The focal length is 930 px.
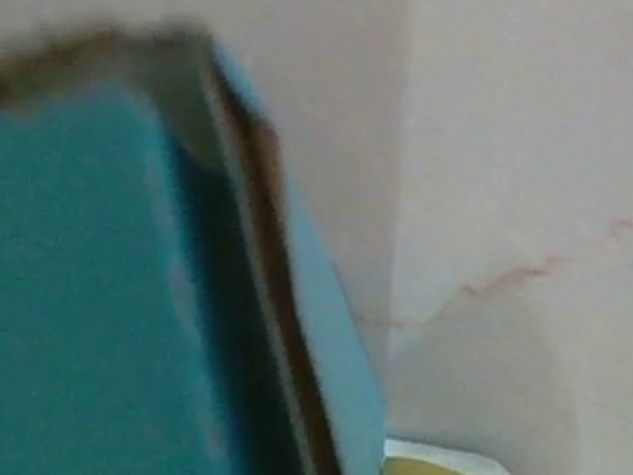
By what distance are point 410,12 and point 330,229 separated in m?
0.042

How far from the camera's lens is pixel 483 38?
164 millimetres

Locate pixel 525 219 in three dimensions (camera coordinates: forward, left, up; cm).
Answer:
(15.9, -3.6, 0.3)

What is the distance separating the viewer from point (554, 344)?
0.156m

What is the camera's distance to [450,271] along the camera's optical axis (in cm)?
15.9

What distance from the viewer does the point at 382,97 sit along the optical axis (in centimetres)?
16.4

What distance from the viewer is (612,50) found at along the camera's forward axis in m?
0.162

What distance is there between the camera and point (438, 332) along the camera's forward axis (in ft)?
0.518

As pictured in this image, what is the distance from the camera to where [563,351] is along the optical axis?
0.511ft

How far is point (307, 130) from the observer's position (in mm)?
165

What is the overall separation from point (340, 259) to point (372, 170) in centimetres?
1.7

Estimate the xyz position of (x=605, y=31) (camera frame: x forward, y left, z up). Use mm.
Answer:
(162, -51, 37)

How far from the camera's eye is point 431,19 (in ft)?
0.543

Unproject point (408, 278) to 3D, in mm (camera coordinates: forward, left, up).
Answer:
(160, -16, -7)

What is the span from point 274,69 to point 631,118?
6.4 cm

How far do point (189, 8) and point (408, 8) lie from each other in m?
0.040
